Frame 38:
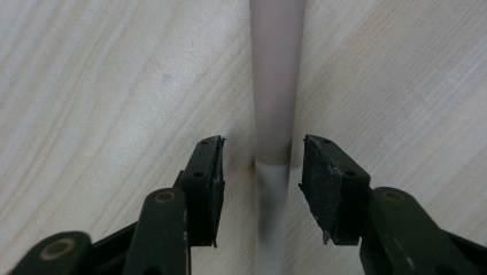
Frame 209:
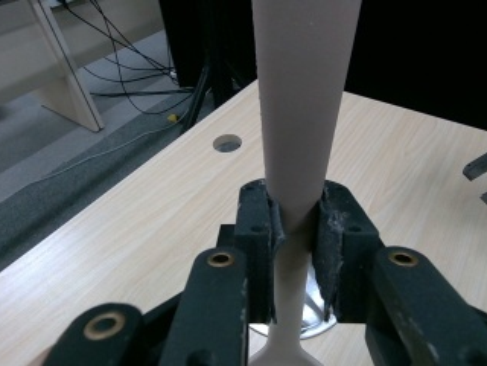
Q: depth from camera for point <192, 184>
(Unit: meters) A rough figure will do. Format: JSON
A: {"answer_m": 0.50}
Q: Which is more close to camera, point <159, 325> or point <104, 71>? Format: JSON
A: {"answer": "point <159, 325>"}
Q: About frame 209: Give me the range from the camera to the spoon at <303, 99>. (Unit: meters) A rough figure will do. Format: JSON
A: {"answer_m": 0.07}
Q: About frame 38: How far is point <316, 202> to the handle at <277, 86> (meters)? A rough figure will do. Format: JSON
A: {"answer_m": 0.04}
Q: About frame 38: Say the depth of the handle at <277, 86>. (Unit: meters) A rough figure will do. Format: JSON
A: {"answer_m": 0.09}
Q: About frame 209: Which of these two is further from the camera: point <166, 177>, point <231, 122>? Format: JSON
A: {"answer": "point <231, 122>"}
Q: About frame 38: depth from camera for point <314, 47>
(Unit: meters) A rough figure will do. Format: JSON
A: {"answer_m": 0.11}
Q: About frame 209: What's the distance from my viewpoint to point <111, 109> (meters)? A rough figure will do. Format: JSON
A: {"answer_m": 1.86}
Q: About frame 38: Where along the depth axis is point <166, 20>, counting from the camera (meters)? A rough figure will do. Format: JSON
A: {"answer_m": 0.11}
